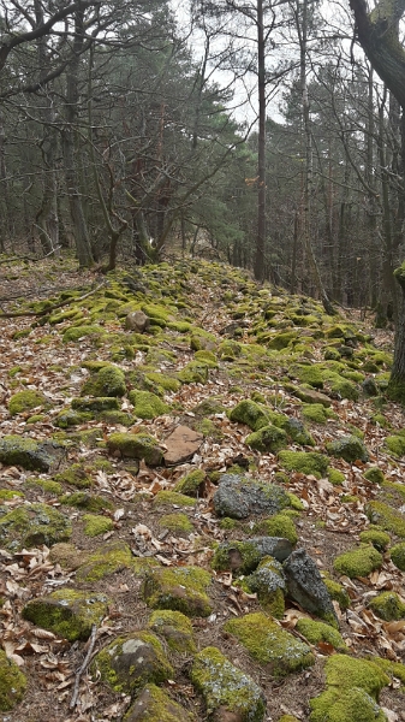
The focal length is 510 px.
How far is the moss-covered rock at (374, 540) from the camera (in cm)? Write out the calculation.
Edge pixels: (360, 532), (388, 547)
Real size: about 26.6 cm
Apparent size = sqrt((388 - 360)^2 + (547 - 532)^2) = 32 px
Depth = focal length * real size / apparent size = 510 * 26.6 / 32 = 423.9 cm
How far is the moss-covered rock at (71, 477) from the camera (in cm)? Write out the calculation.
Edge pixels: (56, 474), (91, 485)
Real size: about 31.8 cm
Apparent size = sqrt((91 - 56)^2 + (485 - 474)^2) = 37 px
Depth = focal length * real size / apparent size = 510 * 31.8 / 37 = 438.3 cm
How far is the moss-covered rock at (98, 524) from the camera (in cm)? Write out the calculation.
Edge pixels: (83, 525), (113, 525)
Real size: about 22.5 cm
Apparent size = 113 - 83 = 30 px
Depth = focal length * real size / apparent size = 510 * 22.5 / 30 = 382.5 cm
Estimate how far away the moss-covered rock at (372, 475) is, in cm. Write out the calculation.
Edge pixels: (364, 475), (384, 475)
Real size: about 21.3 cm
Apparent size = 384 - 364 = 20 px
Depth = focal length * real size / apparent size = 510 * 21.3 / 20 = 543.1 cm
